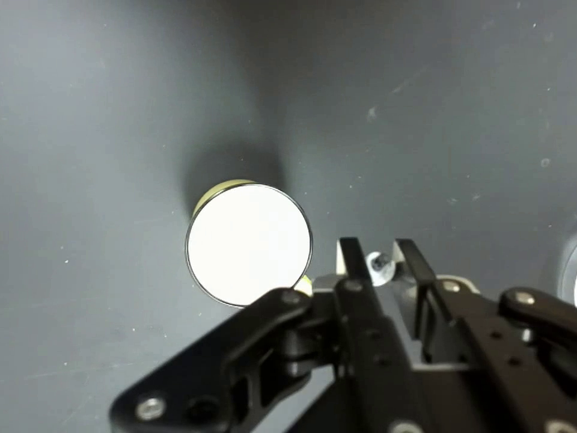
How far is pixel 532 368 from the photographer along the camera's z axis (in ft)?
0.28

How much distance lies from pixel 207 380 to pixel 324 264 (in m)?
0.35

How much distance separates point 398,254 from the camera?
156 mm

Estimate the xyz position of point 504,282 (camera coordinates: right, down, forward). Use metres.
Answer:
(0.245, 0.075, 0.494)

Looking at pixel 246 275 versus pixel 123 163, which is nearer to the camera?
pixel 246 275

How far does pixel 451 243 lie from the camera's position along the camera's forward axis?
469 mm

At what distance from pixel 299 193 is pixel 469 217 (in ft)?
0.62

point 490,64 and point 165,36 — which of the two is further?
point 490,64

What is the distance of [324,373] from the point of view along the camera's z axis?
466 mm

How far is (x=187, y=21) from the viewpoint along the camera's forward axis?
37.4 cm

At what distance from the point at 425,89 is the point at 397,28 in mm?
64

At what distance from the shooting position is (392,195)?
1.455 ft

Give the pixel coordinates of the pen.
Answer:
(380, 270)

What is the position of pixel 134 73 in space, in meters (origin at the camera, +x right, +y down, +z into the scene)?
(-0.128, -0.120, 0.372)

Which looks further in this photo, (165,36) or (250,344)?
(165,36)

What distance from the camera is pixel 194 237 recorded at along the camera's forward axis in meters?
0.32

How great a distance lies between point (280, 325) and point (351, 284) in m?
0.03

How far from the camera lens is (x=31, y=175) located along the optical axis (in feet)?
1.21
